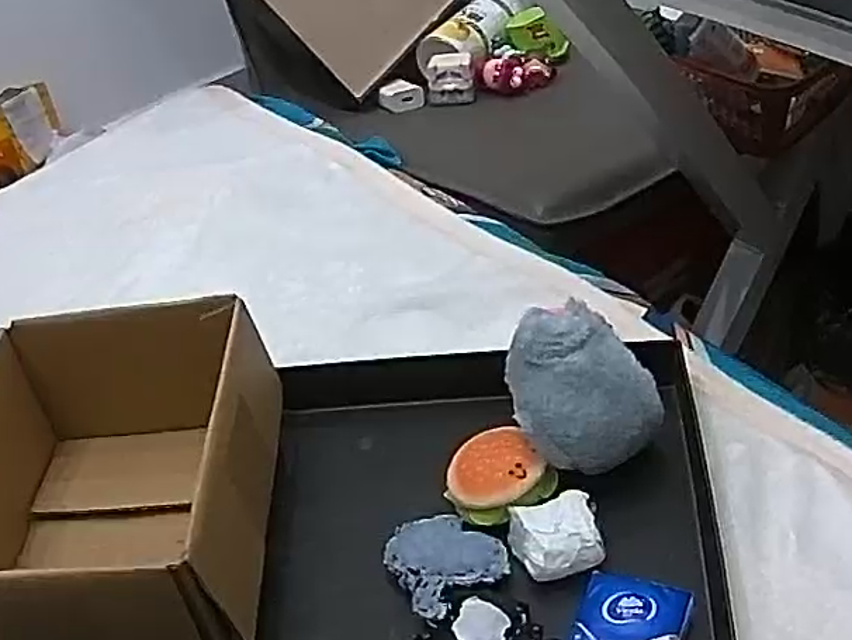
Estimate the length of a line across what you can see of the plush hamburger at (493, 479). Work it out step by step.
Physical size ≈ 5.2 cm
Edge pixels: (456, 508), (534, 449)
Size in the image = √((534 - 456)² + (508 - 449)²) = 98 px
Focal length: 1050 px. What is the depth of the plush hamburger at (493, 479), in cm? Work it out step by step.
Distance from the camera = focal length · physical size / size in the image = 1050 · 5.2 / 98 = 55.7 cm
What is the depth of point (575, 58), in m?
1.023
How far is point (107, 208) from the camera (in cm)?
91.7
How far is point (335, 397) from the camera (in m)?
0.637
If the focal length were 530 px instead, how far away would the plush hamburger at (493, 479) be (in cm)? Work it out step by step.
Distance from the camera = focal length · physical size / size in the image = 530 · 5.2 / 98 = 28.1 cm
